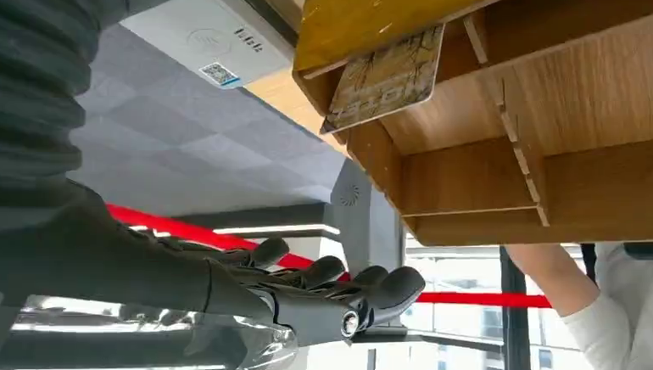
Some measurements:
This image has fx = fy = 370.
Please report the distance between the lens and the white card sensor at pixel (209, 39).
a. 491 mm b. 965 mm c. 250 mm
-> c
What's the camera depth reading for the tray at pixel (561, 103)?
a. 219 mm b. 149 mm
-> a
How far is the patterned card at pixel (383, 77) from me, looking through this camera?
a. 164 mm b. 311 mm
-> a
With the surface at (395, 23) as zero, what's the depth of the surface at (463, 205)?
a. 79 mm b. 38 mm
-> a
